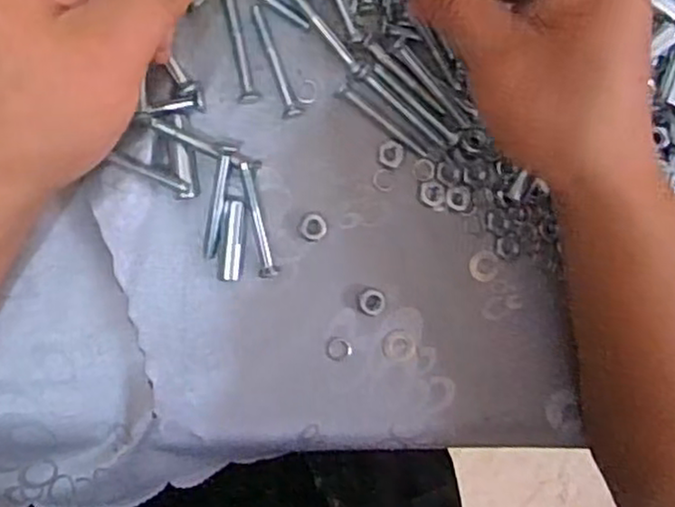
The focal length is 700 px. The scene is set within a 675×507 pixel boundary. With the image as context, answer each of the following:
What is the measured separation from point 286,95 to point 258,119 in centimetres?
1.8

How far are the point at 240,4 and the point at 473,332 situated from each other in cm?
20.3

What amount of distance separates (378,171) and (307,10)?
8.5 cm

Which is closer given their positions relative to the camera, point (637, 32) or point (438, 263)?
point (637, 32)

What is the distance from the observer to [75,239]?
1.080ft

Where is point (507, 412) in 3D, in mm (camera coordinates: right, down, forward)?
(91, 85, 377)

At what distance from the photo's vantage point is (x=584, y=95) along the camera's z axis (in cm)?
26.1

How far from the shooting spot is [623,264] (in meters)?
0.301

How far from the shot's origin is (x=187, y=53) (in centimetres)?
33.6

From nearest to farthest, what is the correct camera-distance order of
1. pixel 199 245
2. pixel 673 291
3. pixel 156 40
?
1. pixel 156 40
2. pixel 673 291
3. pixel 199 245

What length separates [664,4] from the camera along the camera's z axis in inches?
13.72

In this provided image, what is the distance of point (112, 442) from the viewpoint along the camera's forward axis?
341mm

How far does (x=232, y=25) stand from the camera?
0.337m

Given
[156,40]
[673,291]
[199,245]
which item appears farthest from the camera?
[199,245]

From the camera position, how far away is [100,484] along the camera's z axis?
0.348 meters

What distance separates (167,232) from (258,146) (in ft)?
0.199

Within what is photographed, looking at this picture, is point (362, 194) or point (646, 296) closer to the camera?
point (646, 296)

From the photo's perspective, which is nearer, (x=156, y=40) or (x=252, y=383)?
(x=156, y=40)

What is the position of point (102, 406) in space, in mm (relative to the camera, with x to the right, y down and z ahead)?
(-113, 73, 338)

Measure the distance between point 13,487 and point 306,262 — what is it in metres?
0.187

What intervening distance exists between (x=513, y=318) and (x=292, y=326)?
0.119 m

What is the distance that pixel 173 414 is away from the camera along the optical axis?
1.121 feet

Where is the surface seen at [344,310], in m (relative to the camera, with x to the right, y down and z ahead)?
(0.003, 0.029, 0.356)
